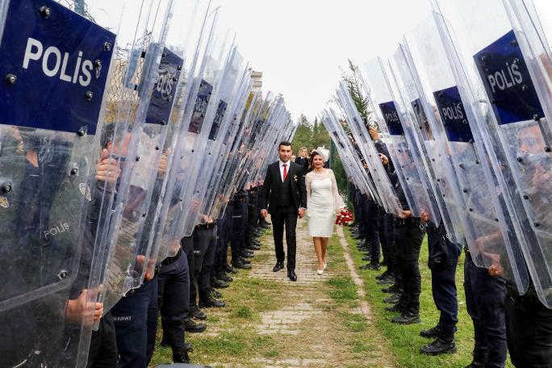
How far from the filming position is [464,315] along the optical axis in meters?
5.42

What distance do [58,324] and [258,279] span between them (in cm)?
595

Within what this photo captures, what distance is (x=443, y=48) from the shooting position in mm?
2395

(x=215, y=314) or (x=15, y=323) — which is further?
(x=215, y=314)

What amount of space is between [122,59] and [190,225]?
7.45 feet

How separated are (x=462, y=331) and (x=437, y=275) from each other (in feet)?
3.08

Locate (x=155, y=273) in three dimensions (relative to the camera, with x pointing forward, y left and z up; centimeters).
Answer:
(307, 81, -60)

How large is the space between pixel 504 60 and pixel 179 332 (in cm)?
314

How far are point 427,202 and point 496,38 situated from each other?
100 inches

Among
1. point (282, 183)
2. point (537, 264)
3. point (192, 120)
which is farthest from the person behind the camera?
point (282, 183)

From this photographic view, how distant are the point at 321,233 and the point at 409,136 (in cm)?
368

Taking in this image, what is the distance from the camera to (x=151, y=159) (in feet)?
7.32

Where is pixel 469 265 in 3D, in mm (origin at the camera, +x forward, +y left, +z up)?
(3361, -1418, -595)

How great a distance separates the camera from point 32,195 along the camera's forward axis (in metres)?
1.24

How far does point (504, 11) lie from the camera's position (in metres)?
1.73

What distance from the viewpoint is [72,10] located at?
50.1 inches

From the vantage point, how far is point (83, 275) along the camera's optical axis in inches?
63.6

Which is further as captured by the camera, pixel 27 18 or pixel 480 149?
pixel 480 149

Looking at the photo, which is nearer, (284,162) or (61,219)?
(61,219)

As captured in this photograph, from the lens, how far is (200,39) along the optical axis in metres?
2.48

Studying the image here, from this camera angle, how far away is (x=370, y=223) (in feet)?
27.6

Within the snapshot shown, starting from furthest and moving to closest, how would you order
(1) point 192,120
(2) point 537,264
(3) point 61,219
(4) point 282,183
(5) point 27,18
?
(4) point 282,183, (1) point 192,120, (2) point 537,264, (3) point 61,219, (5) point 27,18

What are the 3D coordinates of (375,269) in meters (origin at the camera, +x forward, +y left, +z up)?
(7.80, -1.70, -1.45)
